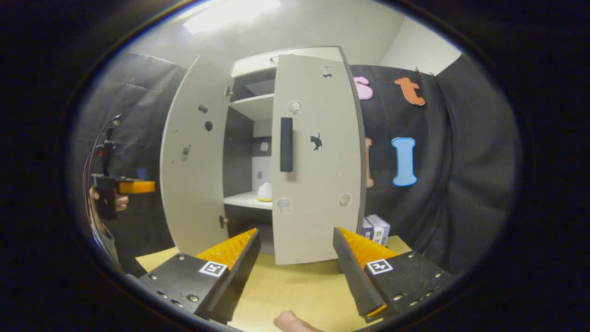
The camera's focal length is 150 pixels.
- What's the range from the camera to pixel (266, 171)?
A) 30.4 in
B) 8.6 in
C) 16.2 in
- A)
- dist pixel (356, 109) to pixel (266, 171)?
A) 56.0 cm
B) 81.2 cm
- A)
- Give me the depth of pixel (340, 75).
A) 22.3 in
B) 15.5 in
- B)
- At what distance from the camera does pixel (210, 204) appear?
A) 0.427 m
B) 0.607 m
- A)
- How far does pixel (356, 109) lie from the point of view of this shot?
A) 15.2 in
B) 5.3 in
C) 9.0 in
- A)
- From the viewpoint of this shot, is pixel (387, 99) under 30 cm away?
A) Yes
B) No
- B)
